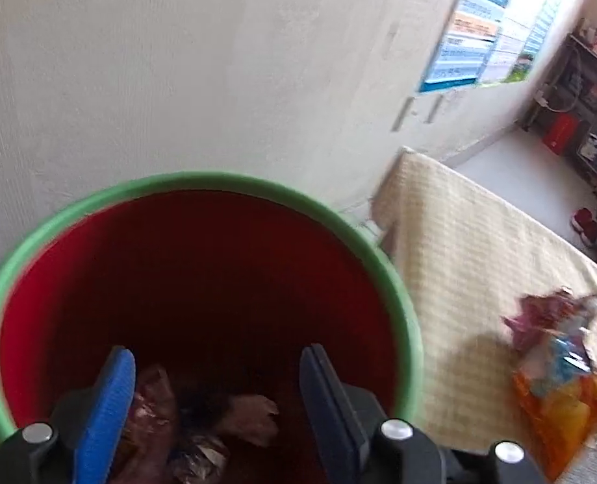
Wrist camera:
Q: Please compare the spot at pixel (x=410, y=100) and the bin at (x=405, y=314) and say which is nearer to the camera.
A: bin at (x=405, y=314)
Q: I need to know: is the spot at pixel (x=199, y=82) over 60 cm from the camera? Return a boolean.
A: false
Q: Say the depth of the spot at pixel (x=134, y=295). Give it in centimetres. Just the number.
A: 29.8
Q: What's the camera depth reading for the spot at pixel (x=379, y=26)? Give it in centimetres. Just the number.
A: 50.8
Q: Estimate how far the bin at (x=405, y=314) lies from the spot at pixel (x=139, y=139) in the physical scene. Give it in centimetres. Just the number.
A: 29.1
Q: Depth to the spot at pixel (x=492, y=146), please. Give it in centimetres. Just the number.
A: 177.5
